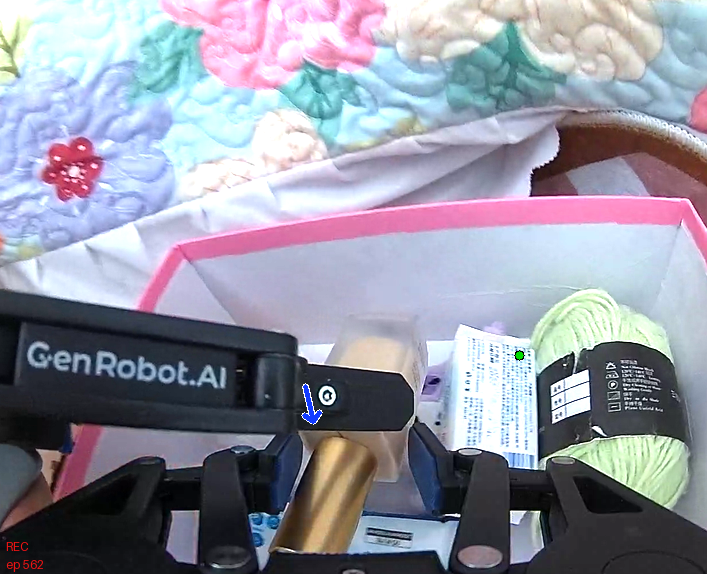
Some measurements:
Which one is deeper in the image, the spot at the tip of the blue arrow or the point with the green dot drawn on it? the point with the green dot drawn on it
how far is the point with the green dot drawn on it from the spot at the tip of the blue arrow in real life 13.3 centimetres
